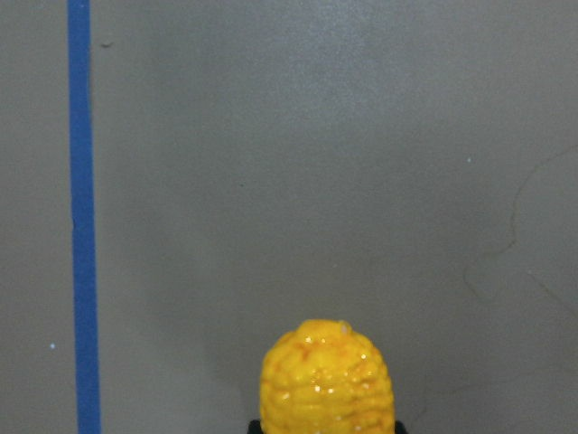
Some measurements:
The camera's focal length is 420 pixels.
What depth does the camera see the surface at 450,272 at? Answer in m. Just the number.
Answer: 0.169
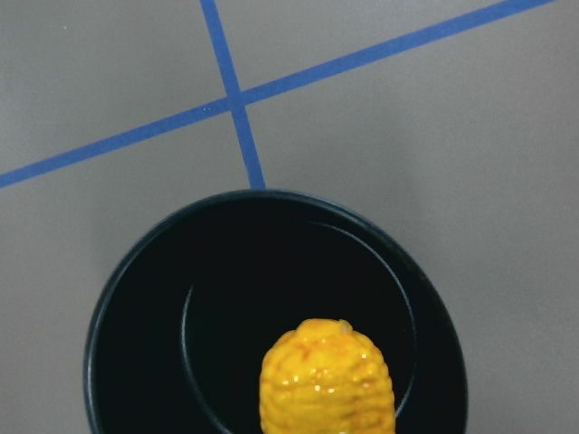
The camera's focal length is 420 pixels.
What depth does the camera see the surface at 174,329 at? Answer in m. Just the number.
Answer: 0.269
